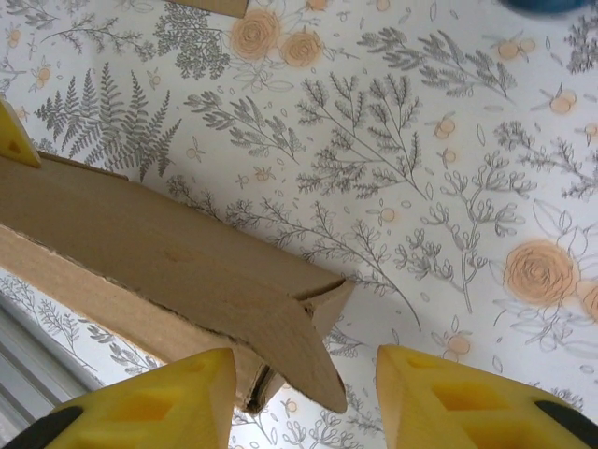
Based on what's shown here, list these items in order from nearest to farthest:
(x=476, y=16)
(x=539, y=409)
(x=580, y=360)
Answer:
(x=539, y=409)
(x=580, y=360)
(x=476, y=16)

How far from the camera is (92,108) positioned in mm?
320

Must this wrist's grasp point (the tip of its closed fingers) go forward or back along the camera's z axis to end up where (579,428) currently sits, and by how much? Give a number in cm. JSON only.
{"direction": "back", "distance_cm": 3.7}

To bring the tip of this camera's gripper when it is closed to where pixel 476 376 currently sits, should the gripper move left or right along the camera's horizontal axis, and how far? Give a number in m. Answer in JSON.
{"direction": "right", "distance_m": 0.034}

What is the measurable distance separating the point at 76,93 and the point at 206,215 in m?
0.178

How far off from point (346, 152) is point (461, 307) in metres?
0.128

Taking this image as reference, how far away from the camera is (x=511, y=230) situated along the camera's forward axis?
225mm

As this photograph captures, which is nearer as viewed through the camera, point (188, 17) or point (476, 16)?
point (476, 16)

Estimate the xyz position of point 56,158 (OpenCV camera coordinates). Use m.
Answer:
(-0.148, -0.039, 0.217)

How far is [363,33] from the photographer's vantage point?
258 millimetres

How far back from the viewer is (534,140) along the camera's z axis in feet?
0.738

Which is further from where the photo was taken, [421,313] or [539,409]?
[421,313]

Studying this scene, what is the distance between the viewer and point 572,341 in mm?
213

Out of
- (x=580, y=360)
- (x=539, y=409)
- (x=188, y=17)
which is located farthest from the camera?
(x=188, y=17)

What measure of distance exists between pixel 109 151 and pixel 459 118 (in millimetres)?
279

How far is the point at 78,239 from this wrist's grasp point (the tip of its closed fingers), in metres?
0.096

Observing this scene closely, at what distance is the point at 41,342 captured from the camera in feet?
1.055

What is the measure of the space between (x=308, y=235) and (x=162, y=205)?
0.332ft

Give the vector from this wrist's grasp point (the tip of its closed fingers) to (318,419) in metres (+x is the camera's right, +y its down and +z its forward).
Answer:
(0.010, 0.099, 0.157)

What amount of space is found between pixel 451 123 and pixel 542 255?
0.099m

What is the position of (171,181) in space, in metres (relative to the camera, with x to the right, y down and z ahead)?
(-0.105, -0.034, 0.293)

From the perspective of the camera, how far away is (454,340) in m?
0.230

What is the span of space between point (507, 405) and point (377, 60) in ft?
0.793

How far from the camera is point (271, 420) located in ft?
0.852

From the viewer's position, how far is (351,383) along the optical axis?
0.246 m

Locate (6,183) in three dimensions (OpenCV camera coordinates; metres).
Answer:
(-0.122, -0.017, 0.149)
